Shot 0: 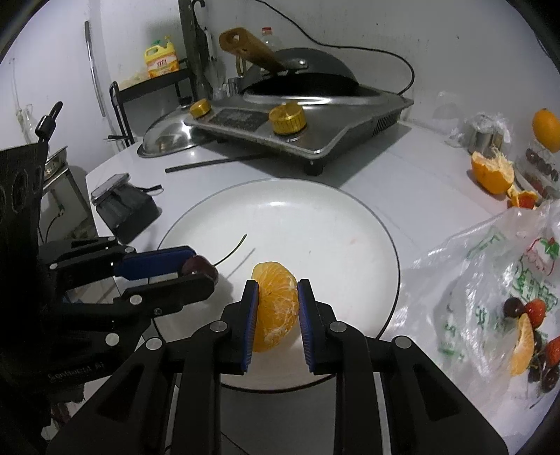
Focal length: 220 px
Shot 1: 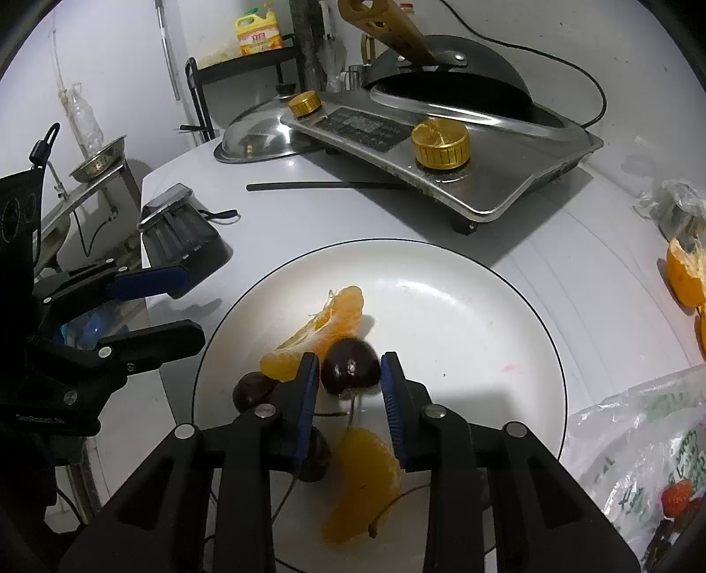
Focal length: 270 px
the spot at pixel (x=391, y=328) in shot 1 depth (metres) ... 0.158
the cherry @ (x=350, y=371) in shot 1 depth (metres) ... 0.117
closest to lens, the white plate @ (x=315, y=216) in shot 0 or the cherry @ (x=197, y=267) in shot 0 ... cherry
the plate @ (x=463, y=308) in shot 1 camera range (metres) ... 0.152
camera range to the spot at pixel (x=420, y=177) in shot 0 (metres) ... 0.262
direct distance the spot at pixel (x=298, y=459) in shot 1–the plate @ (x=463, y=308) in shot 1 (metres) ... 0.126
